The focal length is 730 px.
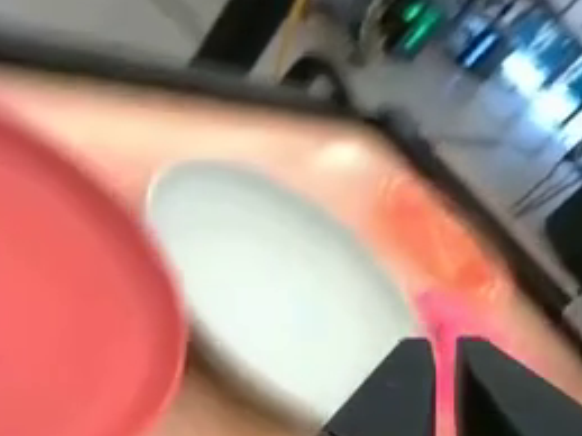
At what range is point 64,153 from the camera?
0.371 m

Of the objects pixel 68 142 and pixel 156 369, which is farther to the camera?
pixel 68 142

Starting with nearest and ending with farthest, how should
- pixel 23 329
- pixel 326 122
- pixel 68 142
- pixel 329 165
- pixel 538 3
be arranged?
pixel 23 329, pixel 68 142, pixel 329 165, pixel 326 122, pixel 538 3

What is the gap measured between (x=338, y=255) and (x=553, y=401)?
1.432 feet

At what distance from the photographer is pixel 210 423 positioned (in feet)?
1.071

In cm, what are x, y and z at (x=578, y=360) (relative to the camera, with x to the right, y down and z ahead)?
(27.8, 13.8, 67.3)

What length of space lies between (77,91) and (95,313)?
0.612ft

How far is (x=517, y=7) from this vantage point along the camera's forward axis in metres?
4.297

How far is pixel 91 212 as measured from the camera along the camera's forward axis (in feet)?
1.203

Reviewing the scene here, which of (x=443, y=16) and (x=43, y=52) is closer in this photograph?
(x=43, y=52)

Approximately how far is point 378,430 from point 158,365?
257mm

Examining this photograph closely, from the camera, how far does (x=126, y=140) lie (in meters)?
0.463

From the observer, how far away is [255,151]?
0.565 meters

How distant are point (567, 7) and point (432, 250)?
3997 mm

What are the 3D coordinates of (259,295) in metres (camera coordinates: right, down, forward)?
(-0.017, 0.045, 0.424)

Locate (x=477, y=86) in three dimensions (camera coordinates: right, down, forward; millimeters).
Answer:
(1180, -827, 4524)

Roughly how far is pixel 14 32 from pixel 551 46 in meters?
4.252

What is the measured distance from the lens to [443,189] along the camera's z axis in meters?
0.790

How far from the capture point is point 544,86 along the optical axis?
428.2 centimetres

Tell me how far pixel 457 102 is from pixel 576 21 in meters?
0.896

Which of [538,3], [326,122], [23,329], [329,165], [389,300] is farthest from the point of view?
[538,3]

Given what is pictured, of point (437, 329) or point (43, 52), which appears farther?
point (437, 329)

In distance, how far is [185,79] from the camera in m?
0.558
